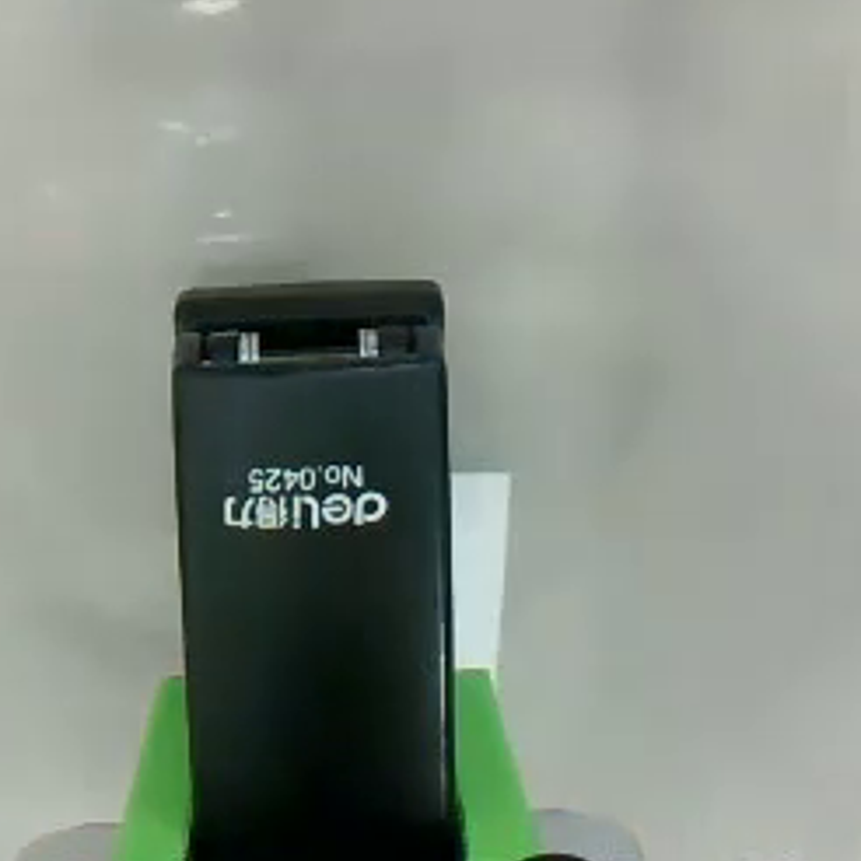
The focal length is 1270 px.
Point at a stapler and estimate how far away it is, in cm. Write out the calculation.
Position in the image: (309, 726)
Opposite edges: (185, 731), (455, 723)
Apparent span = √((455 - 185)² + (731 - 723)²) = 270 px
True span ≈ 2.6 cm
Depth = focal length × true span / apparent span = 1270 × 2.6 / 270 = 12.2 cm
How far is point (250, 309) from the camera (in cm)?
12.7
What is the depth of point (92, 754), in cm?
19.7
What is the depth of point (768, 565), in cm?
18.6
